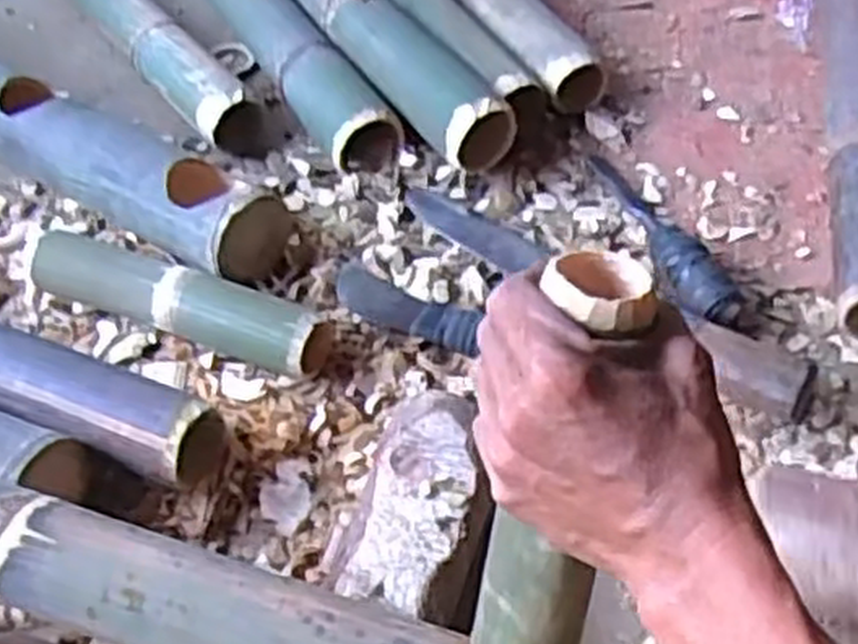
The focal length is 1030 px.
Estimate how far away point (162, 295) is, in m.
0.69
